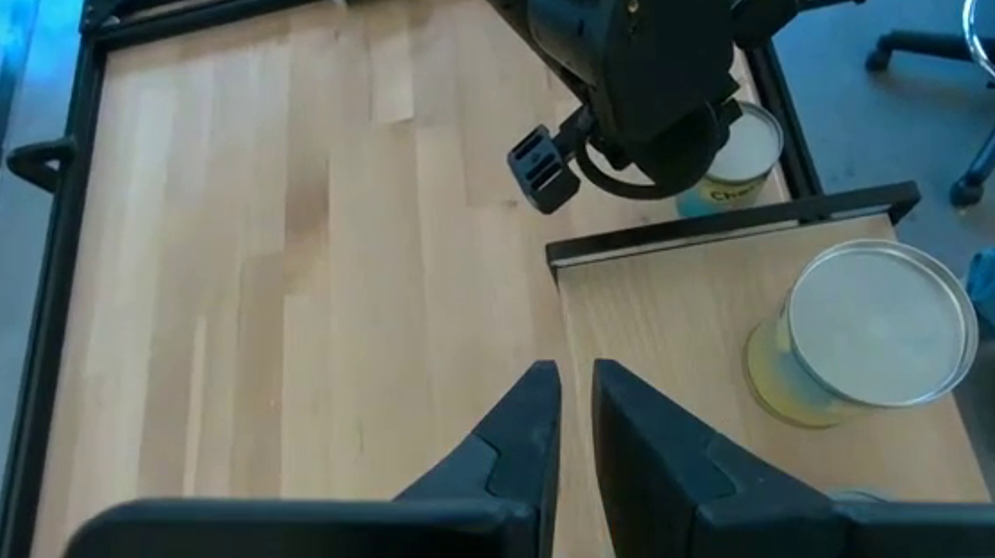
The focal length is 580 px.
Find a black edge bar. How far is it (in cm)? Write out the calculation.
Location: (892, 199)
Endpoints: (546, 256), (919, 199)
Apparent size = √((919 − 546)² + (256 − 199)²) = 377 px
Physical size ≈ 20.5 cm
Depth = focal length × physical size / apparent size = 580 × 20.5 / 377 = 31.5 cm
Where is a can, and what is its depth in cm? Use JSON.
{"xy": [863, 349], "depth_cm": 22.8}
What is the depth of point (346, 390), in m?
0.517
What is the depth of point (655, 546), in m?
0.070
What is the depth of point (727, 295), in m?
0.339
